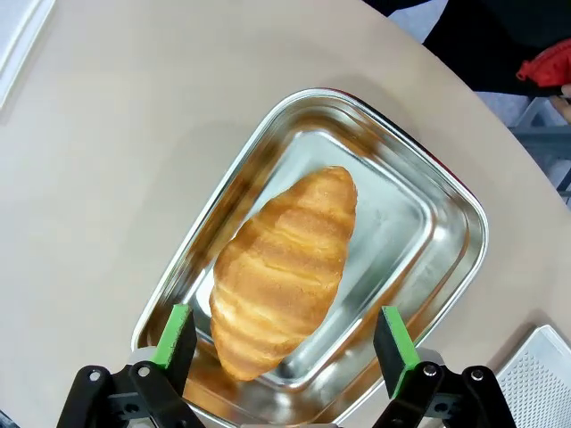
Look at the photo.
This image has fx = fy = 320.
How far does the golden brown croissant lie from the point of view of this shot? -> 16 cm
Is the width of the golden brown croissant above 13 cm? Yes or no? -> no
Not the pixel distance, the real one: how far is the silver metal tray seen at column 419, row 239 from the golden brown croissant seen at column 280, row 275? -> 9 cm
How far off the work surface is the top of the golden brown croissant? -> 5 cm
